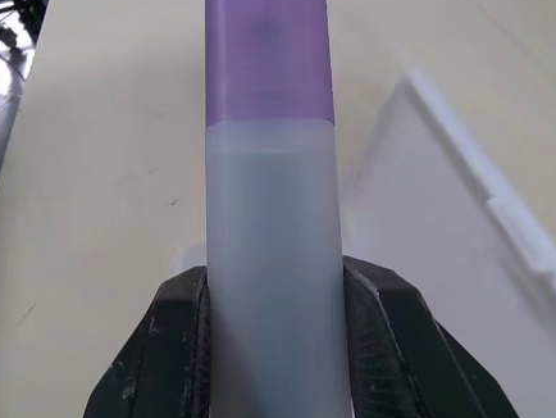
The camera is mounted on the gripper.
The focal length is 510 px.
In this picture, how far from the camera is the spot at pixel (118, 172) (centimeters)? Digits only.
33.7
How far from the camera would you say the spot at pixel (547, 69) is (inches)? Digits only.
14.4
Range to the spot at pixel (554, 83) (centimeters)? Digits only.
35.5
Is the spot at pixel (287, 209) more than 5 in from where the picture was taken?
No.
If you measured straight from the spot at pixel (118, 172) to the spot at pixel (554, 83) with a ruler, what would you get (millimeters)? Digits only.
297
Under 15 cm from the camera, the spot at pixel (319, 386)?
Yes.
